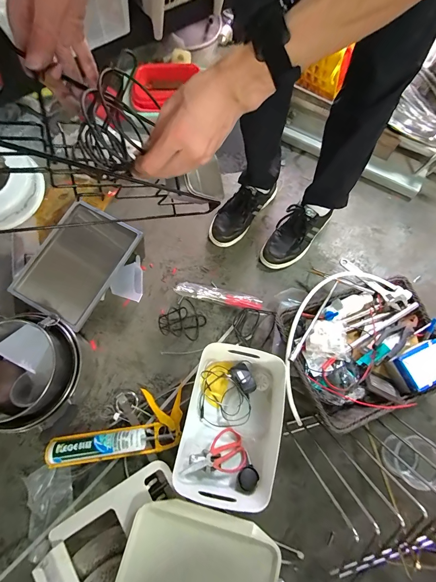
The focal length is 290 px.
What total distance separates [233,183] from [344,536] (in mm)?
965

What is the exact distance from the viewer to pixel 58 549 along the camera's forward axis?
23.13 inches

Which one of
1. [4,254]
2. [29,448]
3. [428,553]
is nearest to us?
[428,553]

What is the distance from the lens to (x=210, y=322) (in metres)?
0.811

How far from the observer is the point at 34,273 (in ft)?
2.513

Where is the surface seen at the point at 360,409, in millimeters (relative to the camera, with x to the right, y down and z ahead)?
(318, 263, 656)

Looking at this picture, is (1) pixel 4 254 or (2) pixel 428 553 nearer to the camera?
(2) pixel 428 553

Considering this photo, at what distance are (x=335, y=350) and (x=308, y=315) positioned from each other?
0.106 meters

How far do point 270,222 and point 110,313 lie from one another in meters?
0.546

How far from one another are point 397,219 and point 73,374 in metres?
0.992

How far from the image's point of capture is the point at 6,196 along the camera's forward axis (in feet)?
2.671

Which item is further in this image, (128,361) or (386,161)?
(386,161)

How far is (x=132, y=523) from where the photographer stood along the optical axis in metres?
0.607

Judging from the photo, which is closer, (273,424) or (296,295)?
(273,424)

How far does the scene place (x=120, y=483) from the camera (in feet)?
2.098

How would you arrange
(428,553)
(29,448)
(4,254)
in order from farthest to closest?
(4,254) > (29,448) > (428,553)

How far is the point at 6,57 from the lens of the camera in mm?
799

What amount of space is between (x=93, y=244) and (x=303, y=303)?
566mm

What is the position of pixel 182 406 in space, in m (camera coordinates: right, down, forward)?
(-0.087, 0.284, 0.728)

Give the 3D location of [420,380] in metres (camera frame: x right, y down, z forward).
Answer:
(0.450, 0.200, 0.656)

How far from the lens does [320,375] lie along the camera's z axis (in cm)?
67.1

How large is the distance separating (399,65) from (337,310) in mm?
492

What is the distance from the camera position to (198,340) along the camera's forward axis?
79.2 centimetres
